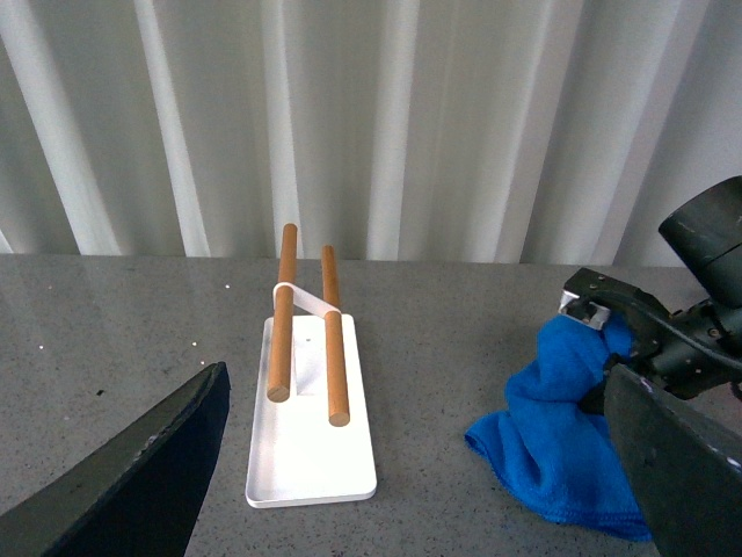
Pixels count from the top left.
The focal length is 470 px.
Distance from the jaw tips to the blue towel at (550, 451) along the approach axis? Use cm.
15.7 cm
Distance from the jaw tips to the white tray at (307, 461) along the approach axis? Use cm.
19.9 cm
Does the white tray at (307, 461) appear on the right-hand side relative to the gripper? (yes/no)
no
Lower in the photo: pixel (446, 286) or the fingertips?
the fingertips
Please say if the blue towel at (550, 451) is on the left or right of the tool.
right
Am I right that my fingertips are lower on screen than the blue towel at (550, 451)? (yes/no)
no
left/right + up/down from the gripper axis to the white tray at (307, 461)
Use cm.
left 6.4 cm; down 26.9 cm
